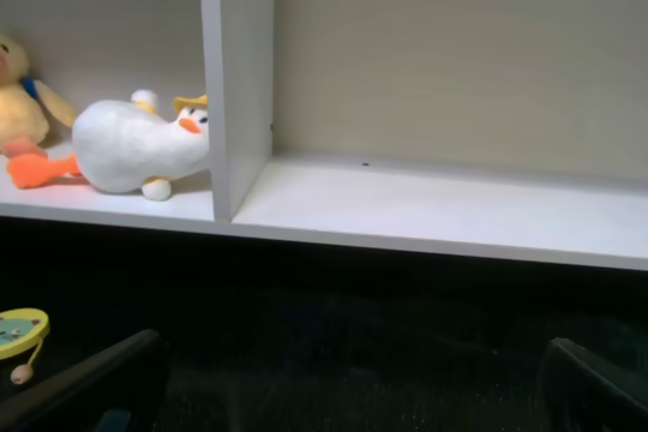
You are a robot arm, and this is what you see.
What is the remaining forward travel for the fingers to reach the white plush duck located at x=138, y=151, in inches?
about 8.5 in
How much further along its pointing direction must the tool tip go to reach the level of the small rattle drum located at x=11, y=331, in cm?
about 13.4 cm
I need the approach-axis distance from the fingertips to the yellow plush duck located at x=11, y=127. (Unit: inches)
about 11.0 in
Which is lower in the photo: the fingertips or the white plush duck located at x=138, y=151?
the fingertips
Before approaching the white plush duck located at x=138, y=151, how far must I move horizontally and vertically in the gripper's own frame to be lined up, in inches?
left: 6.7 in, then down: 0.9 in
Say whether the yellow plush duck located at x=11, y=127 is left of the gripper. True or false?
true
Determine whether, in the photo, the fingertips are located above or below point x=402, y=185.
below
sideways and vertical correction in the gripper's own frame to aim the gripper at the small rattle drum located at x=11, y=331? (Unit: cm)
left: 25.3 cm, then down: 13.3 cm
